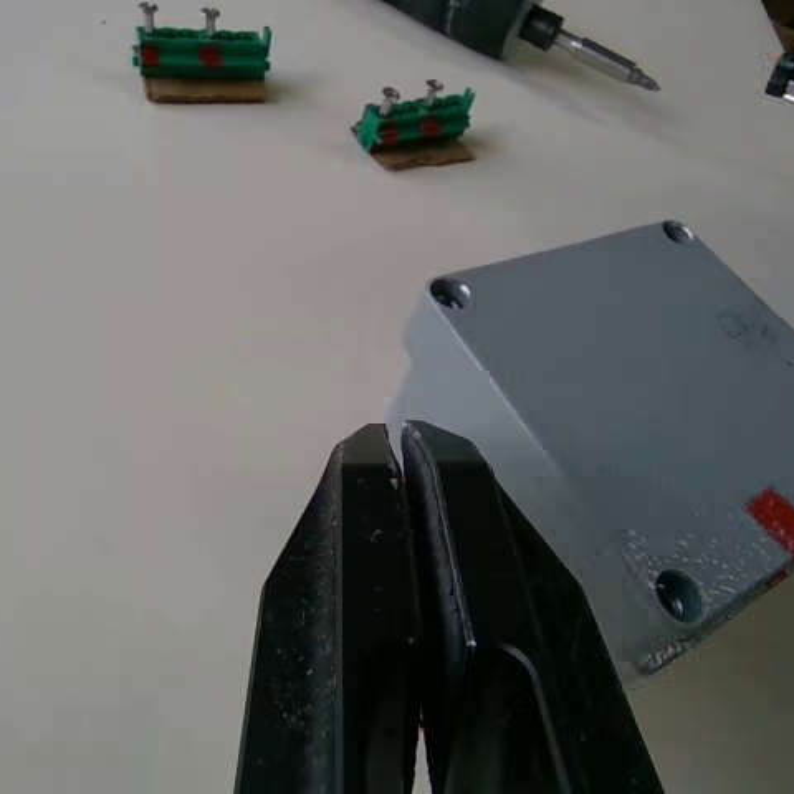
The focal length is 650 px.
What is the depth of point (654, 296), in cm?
12.6
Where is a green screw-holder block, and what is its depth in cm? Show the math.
Location: (186, 53)
Endpoints: (133, 52), (268, 52)
Apparent span = 268 - 133 = 135 px
Actual span ≈ 4.7 cm
Depth = focal length · actual span / apparent span = 650 · 4.7 / 135 = 22.6 cm
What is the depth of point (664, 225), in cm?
13.5
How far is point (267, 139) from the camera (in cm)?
22.6
